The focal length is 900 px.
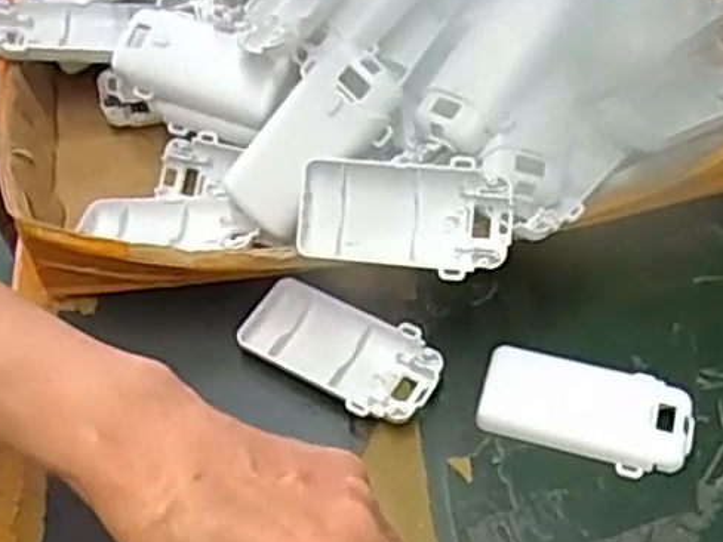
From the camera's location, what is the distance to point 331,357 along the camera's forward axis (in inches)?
16.87

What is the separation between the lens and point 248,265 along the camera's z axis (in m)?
0.43

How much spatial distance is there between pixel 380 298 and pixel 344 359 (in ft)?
0.15

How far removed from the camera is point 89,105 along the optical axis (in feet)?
1.74

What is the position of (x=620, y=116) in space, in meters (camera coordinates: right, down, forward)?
(0.122, -0.072, 0.439)

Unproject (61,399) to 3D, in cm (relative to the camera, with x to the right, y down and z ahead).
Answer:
(-9.9, 4.2, 29.3)

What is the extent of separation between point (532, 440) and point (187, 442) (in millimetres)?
187

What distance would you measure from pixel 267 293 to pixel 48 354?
6.26 inches

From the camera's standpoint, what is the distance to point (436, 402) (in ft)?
1.39

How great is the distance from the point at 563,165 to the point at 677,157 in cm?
5.9

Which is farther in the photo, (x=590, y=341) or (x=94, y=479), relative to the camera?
(x=590, y=341)

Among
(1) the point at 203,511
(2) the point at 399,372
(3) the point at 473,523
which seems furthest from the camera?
(2) the point at 399,372

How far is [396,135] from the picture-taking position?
437 mm

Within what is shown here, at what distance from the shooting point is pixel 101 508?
279mm

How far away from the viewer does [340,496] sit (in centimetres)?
29.4

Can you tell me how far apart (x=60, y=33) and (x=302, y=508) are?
33.8 centimetres

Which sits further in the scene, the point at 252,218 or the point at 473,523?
the point at 252,218

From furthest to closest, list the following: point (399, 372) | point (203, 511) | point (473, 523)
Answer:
point (399, 372), point (473, 523), point (203, 511)

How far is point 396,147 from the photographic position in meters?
0.44

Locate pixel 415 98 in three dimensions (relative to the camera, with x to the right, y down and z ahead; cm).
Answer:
(2.6, -8.2, 44.6)

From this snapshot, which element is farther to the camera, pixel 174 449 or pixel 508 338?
pixel 508 338

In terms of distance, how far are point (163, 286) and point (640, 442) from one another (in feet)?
0.80

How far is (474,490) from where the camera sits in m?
0.40
